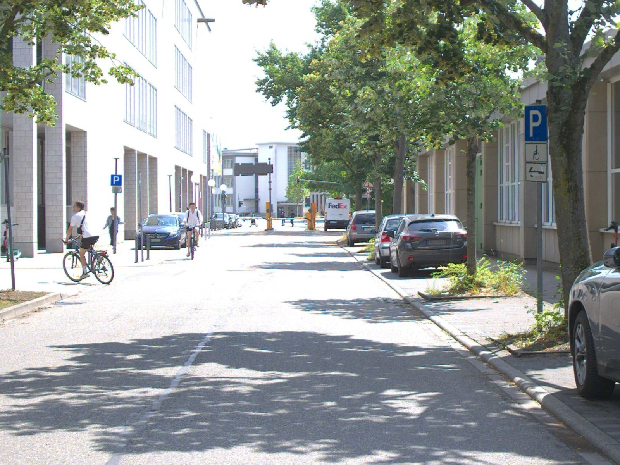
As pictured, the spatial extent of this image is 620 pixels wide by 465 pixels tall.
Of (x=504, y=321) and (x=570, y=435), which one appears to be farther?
(x=504, y=321)

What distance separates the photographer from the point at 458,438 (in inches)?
362

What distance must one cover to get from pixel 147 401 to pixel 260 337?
557cm

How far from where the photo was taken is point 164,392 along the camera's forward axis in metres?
11.4

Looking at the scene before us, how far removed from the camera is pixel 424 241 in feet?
101

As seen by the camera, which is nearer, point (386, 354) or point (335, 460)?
point (335, 460)

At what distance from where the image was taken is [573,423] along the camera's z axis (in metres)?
9.66

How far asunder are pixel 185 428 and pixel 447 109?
14.3 metres

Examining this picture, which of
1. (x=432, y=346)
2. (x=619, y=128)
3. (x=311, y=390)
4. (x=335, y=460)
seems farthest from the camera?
(x=619, y=128)

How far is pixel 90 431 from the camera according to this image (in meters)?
9.33

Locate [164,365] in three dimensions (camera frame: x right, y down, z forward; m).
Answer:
(-1.47, 1.33, 13.45)

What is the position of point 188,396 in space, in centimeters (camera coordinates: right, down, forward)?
(-102, 136, 1113)

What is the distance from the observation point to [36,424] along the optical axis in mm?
9603

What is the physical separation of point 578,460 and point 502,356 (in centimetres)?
551

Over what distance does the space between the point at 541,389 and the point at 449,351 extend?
141 inches

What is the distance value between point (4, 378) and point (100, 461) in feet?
15.2

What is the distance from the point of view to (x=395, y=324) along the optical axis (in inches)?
739

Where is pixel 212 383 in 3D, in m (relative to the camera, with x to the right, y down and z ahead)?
(-0.88, 1.35, 11.98)

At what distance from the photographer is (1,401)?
35.7 ft

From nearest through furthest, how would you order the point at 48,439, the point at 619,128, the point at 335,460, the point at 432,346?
the point at 335,460, the point at 48,439, the point at 432,346, the point at 619,128

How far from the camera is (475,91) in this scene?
21485 mm

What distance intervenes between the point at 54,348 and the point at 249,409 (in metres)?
5.41

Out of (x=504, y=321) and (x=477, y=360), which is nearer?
(x=477, y=360)
